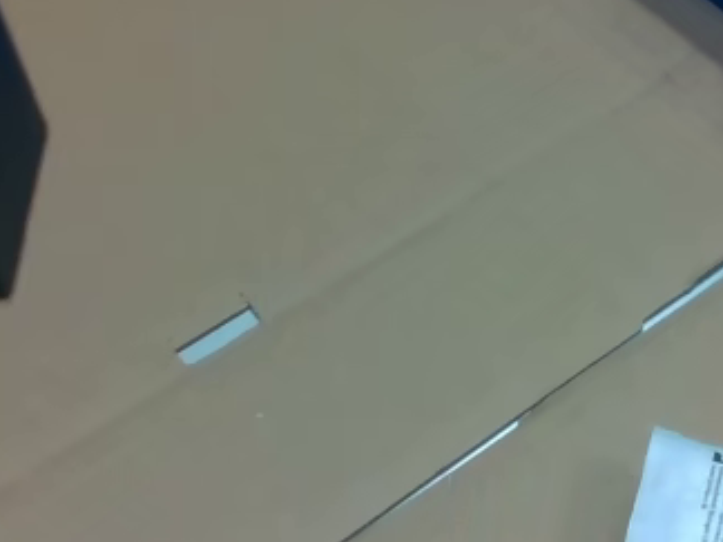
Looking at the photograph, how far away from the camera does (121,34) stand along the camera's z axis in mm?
518

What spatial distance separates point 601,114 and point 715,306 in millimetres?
88

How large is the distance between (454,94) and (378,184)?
49mm

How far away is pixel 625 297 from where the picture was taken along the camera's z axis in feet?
1.42

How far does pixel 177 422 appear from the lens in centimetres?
41.6

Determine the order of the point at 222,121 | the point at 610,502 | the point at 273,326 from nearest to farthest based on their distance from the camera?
1. the point at 610,502
2. the point at 273,326
3. the point at 222,121

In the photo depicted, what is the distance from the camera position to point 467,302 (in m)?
0.44

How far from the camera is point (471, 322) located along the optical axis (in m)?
0.43

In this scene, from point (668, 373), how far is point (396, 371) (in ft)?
0.27

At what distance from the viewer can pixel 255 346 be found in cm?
43.1

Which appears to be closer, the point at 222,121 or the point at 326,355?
the point at 326,355

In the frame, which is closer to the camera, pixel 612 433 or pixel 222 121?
pixel 612 433

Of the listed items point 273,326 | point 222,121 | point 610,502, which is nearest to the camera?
point 610,502

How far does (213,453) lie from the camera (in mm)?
409

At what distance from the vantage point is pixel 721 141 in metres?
0.47

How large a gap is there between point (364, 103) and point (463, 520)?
0.17m

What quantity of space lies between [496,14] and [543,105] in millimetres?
49

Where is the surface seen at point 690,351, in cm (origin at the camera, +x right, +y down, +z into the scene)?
(10.2, 2.5, 42.0)

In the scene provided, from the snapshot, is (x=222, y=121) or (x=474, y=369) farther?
(x=222, y=121)

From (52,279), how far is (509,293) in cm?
14.6

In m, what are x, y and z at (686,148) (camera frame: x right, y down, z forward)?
(0.112, -0.043, 0.469)

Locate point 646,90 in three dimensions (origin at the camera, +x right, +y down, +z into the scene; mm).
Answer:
(101, -65, 487)

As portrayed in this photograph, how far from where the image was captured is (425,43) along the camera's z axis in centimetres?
50.7
